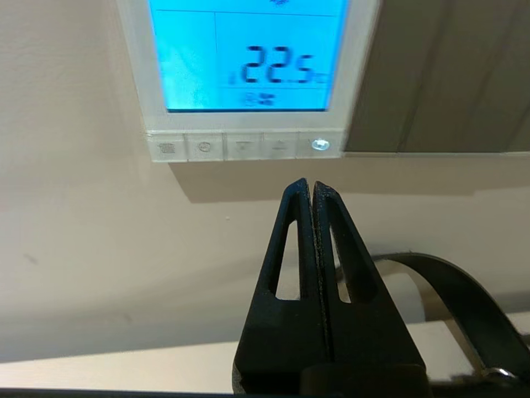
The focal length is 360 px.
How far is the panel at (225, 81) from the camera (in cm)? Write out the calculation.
Real size ≈ 8.7 cm
Edge pixels: (134, 81), (361, 81)
Size in the image = 361 − 134 = 227 px
Distance = focal length × real size / size in the image = 360 × 8.7 / 227 = 13.8 cm
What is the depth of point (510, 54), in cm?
14.6
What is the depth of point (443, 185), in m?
0.22
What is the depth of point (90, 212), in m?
0.20
